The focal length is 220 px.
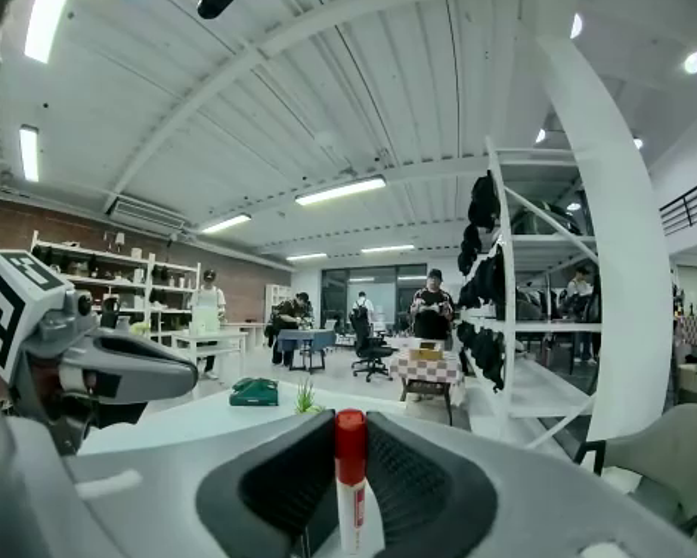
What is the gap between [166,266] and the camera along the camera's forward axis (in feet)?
11.19

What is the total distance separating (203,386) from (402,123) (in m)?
3.89

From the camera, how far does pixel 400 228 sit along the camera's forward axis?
4.39 m

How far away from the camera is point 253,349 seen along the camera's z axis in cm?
493.9

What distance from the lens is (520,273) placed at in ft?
5.39

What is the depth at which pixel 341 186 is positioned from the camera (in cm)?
249.4

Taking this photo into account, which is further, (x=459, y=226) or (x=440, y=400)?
(x=459, y=226)

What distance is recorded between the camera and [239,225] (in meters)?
4.27

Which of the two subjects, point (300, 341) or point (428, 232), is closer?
point (300, 341)

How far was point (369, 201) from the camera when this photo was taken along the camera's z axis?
3.50 m

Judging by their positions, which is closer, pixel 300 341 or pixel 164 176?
pixel 164 176

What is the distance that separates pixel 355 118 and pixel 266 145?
1.02m

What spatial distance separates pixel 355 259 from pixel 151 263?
3.98m

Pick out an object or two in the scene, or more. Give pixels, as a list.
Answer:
- pen (350, 479)

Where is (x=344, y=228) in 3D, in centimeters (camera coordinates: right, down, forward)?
(-7.6, -104.2, 453.7)

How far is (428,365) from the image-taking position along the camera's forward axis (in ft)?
5.94

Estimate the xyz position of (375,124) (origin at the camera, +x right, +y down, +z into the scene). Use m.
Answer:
(0.261, -1.518, 1.990)

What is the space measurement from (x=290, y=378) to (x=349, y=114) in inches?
134.26
